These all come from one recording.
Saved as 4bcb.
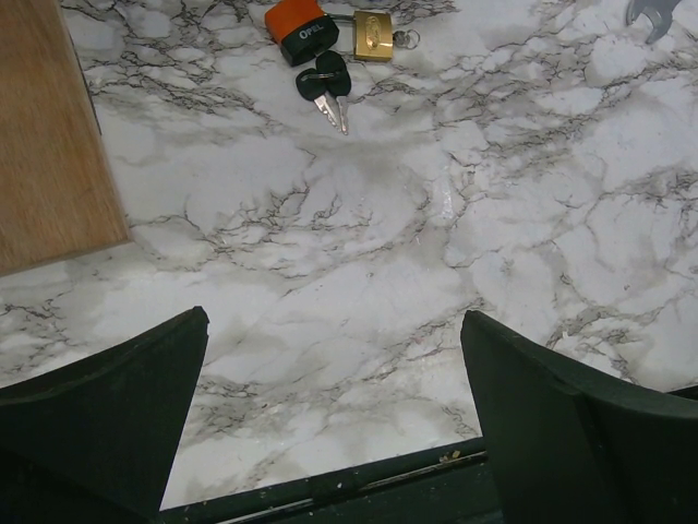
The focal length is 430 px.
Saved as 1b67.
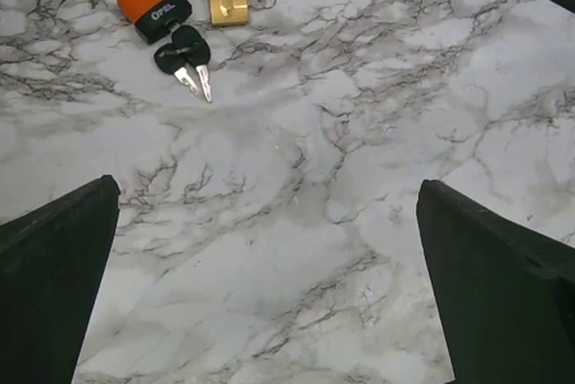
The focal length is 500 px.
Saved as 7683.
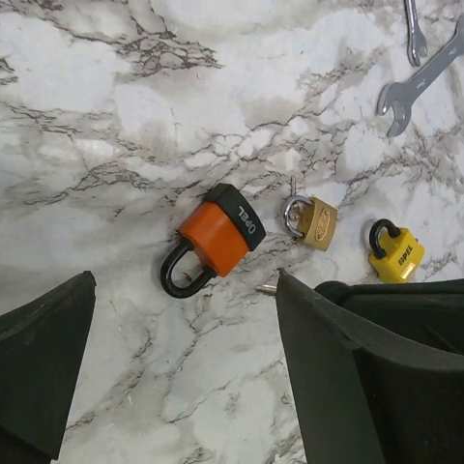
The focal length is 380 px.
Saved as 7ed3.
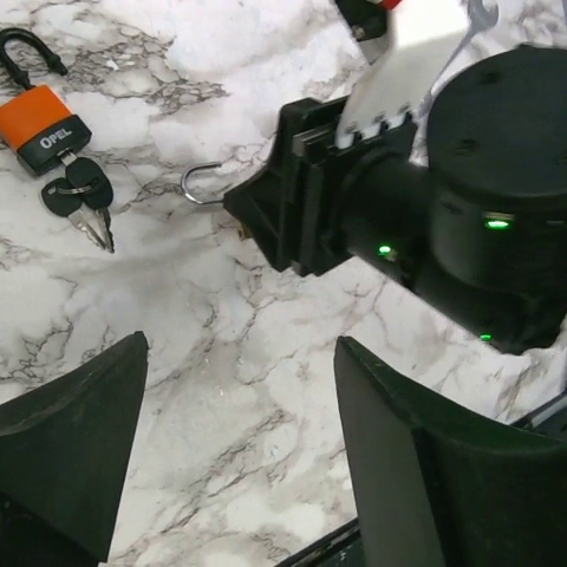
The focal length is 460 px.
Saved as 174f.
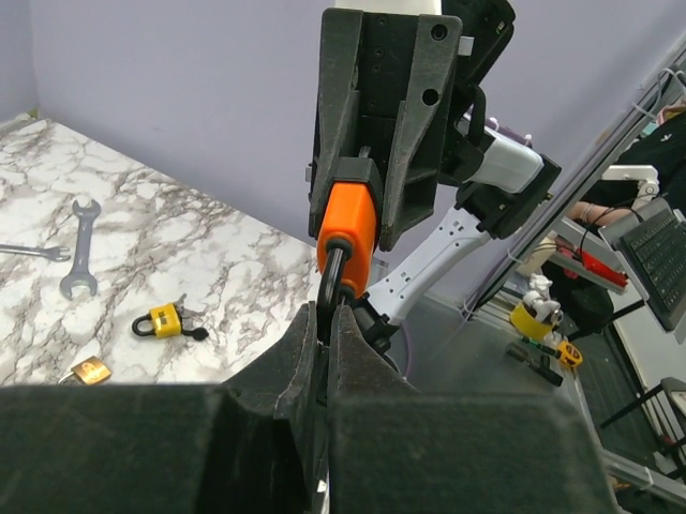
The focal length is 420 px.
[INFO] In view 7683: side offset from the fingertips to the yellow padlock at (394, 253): right by 18.6 cm
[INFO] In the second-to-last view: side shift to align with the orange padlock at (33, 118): left by 13.2 cm
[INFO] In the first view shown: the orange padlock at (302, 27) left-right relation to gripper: left
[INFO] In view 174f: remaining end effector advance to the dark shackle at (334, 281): 0.8 cm
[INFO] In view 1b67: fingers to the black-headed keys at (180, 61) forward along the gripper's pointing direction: 21.8 cm
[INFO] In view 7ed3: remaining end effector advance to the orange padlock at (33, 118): 17.9 cm
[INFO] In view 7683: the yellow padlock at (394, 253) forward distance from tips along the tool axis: 13.1 cm
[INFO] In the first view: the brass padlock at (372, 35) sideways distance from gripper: right by 2.3 cm
